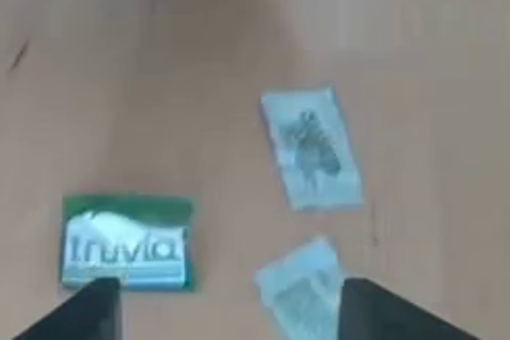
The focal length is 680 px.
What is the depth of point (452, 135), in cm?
30.2
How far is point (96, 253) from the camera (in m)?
0.258
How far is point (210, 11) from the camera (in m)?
0.332
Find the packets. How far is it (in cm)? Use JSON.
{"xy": [127, 245], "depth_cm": 25.8}
